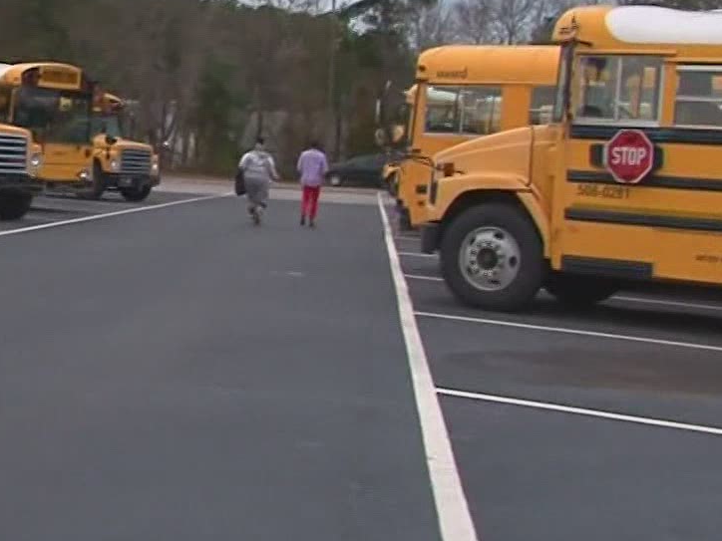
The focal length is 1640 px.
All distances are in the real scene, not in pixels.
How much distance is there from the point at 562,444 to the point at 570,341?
4.78 meters

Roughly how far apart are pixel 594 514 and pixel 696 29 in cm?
827

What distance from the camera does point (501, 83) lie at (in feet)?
76.9

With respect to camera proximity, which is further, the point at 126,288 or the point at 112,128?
the point at 112,128

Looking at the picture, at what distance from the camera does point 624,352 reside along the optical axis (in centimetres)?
1335

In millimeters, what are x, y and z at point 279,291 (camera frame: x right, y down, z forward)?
(-831, 214, 16830)

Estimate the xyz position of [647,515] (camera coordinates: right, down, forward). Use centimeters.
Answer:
(125, 108, 753)

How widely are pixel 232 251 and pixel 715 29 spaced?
927cm

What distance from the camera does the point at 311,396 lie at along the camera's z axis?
10.0 m

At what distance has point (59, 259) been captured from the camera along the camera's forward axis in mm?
19324

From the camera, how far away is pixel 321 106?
70.5 m

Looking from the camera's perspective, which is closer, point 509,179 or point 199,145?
point 509,179

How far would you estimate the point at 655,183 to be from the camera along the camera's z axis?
1479cm

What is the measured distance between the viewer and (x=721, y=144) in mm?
14617

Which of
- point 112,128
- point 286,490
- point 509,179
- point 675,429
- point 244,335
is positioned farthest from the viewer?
point 112,128

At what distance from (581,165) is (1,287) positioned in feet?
18.1

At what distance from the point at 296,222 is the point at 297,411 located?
77.0 feet

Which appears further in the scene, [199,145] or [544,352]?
[199,145]

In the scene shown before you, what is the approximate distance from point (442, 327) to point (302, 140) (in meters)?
56.8

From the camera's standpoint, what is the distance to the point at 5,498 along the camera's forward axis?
6840 mm

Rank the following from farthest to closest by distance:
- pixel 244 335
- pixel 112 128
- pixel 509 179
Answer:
pixel 112 128 > pixel 509 179 > pixel 244 335

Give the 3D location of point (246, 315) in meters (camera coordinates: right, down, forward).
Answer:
(-0.99, 0.39, 14.27)

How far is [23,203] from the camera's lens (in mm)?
28095
